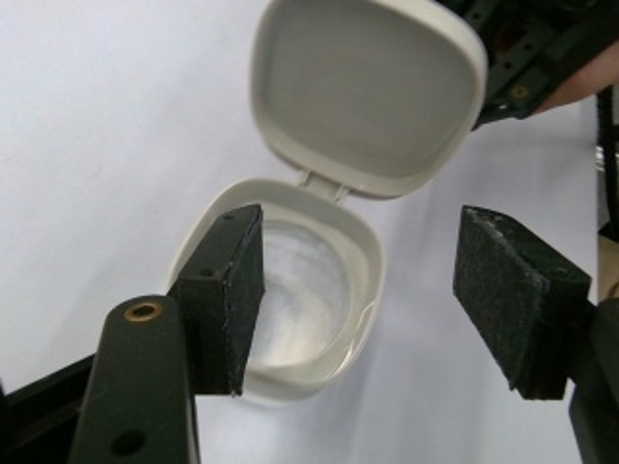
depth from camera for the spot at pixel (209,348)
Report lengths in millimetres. 76 mm
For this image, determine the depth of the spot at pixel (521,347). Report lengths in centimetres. 7.7 cm
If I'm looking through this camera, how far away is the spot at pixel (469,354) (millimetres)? 258 mm
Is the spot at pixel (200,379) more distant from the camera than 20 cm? no
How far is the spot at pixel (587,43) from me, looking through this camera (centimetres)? 16.4 cm
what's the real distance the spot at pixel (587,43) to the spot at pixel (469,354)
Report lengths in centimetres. 17.9 cm
